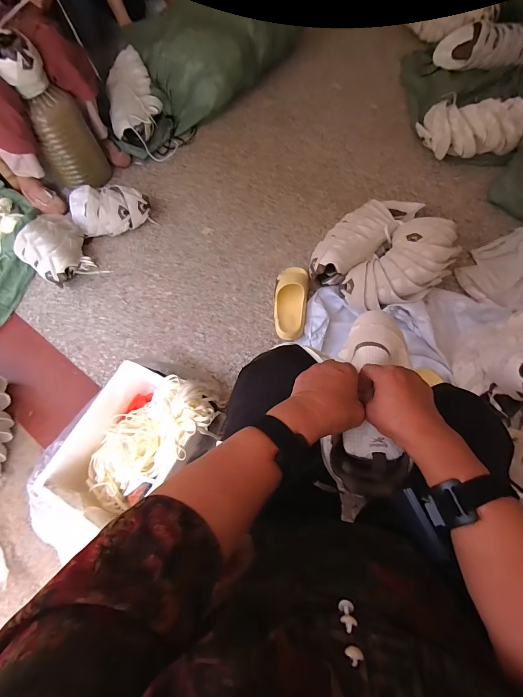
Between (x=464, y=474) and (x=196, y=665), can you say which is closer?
(x=196, y=665)

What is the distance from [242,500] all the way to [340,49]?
2.021 m

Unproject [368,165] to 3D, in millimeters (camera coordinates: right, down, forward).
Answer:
(405, -693, 1236)

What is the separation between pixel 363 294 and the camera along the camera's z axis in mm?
919

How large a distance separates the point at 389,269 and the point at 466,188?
1.905ft

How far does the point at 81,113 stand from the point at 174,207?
0.419 meters

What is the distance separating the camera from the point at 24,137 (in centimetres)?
98.0

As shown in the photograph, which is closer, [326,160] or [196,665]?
[196,665]

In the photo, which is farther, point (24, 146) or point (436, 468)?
point (24, 146)

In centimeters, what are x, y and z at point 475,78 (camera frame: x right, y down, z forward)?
(92.2, -116.3, 141.0)

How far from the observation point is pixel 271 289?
105.8 centimetres

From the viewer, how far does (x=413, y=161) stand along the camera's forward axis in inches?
48.16

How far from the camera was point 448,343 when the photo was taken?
91.8cm

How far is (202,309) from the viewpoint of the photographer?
3.422 ft

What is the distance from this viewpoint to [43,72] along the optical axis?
0.981 metres

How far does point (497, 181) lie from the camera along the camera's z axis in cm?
108.4

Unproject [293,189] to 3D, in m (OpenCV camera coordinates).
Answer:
(0.120, -0.592, 1.223)

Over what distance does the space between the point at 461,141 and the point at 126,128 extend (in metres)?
1.236

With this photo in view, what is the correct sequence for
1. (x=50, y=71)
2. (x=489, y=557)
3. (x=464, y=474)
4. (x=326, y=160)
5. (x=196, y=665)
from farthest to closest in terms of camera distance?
1. (x=326, y=160)
2. (x=50, y=71)
3. (x=464, y=474)
4. (x=489, y=557)
5. (x=196, y=665)

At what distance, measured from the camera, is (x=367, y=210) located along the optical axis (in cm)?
100.8

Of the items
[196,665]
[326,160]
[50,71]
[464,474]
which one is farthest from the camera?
[326,160]

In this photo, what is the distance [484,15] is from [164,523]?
7.381ft

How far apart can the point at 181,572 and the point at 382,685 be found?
13.6cm
